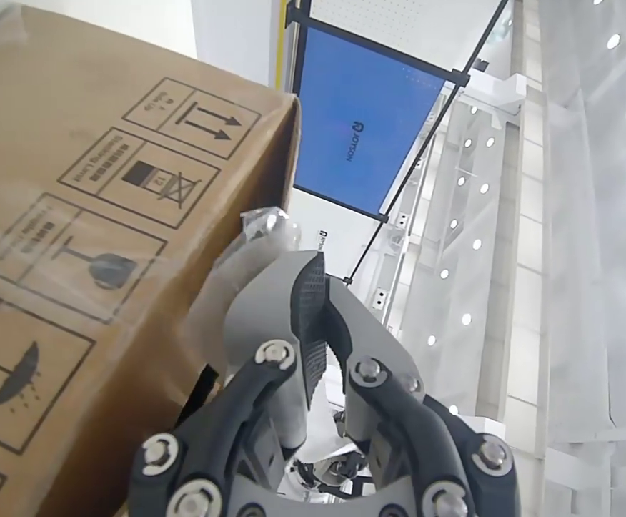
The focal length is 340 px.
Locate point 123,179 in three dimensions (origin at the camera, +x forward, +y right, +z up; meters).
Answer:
(0.127, -0.069, 0.029)

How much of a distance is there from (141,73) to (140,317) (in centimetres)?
11.7

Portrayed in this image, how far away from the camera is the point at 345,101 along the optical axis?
2.417m

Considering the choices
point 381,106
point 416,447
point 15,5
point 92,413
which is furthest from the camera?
point 381,106

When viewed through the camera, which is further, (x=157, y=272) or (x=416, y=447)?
(x=157, y=272)

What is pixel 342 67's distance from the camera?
2.237 metres

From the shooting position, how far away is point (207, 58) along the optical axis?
150.2 cm

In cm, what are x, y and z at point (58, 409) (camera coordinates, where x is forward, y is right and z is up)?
(8.6, -6.7, -3.9)

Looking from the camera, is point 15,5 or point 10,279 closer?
point 10,279

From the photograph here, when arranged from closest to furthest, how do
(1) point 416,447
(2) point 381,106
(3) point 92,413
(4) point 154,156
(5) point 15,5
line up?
(1) point 416,447 → (3) point 92,413 → (4) point 154,156 → (5) point 15,5 → (2) point 381,106

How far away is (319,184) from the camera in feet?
10.359

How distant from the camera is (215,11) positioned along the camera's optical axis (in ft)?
4.652

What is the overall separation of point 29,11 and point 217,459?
0.230 m

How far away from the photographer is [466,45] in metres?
1.864

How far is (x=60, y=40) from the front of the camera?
0.525 feet

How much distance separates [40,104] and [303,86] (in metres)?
2.590

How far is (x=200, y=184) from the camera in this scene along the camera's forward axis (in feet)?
0.431

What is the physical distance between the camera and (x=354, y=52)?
213.6 centimetres

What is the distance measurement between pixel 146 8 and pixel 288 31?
7.445ft

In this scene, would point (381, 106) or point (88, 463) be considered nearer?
point (88, 463)

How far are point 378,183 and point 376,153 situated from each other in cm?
29.8

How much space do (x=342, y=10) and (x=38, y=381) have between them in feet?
7.873

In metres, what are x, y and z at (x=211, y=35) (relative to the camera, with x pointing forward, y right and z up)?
(1.452, -0.426, 0.928)
